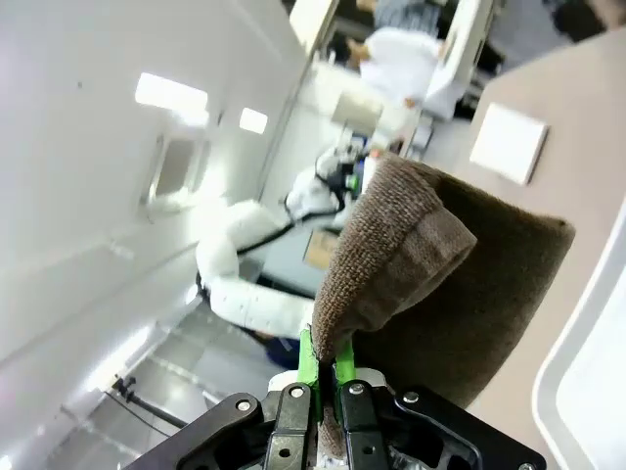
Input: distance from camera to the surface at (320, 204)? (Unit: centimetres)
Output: Approximately 104.0 centimetres.
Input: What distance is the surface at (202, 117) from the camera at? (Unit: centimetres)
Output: About 305.5 centimetres from the camera.
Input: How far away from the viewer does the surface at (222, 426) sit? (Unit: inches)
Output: Estimated at 3.4 inches.
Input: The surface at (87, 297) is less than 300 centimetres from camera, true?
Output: Yes.
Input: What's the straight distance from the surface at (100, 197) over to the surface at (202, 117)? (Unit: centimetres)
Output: My estimate is 133.5 centimetres.
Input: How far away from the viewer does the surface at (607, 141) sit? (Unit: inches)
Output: The camera is 12.5 inches from the surface at (607, 141).
